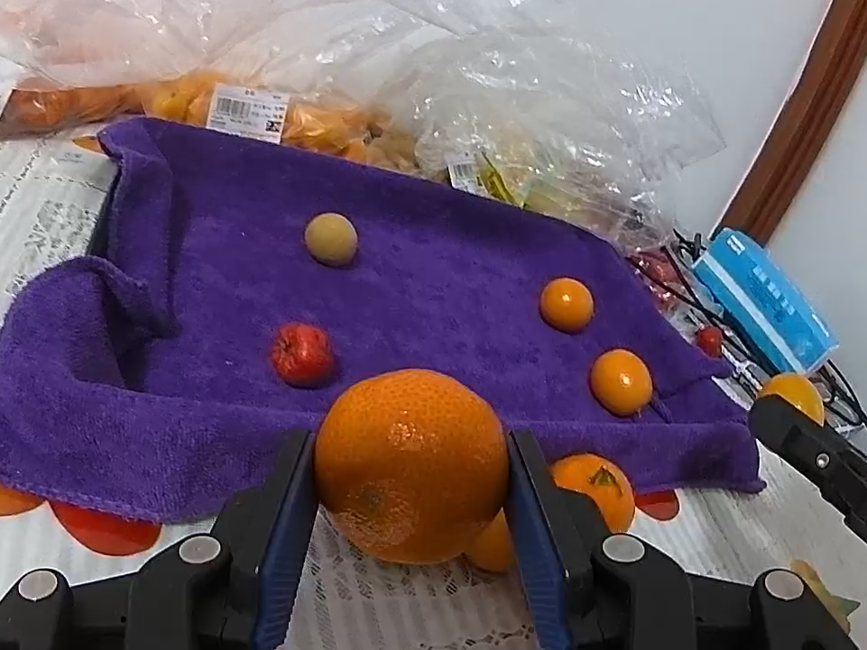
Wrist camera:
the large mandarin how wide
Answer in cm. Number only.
3.9

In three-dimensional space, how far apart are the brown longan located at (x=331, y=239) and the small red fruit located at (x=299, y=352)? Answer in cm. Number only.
9.2

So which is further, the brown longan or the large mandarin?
brown longan

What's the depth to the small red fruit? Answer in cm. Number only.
20.5

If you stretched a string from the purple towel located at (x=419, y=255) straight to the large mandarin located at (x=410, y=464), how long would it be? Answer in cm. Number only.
25.1

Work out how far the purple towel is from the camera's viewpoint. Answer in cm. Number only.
34.3

